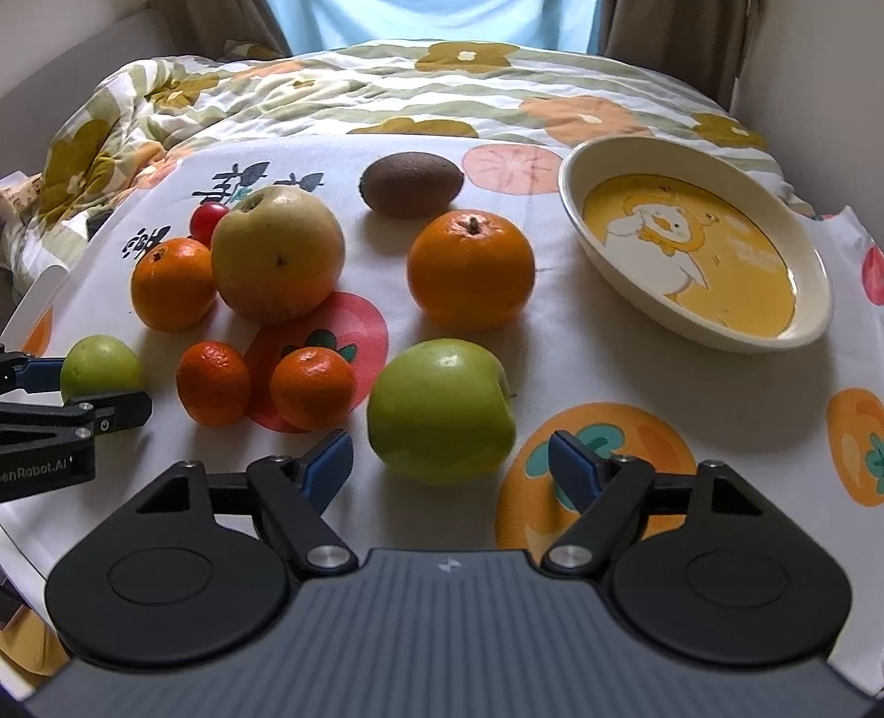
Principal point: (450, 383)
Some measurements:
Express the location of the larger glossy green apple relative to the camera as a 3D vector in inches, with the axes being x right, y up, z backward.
-0.1, -0.8, -4.7

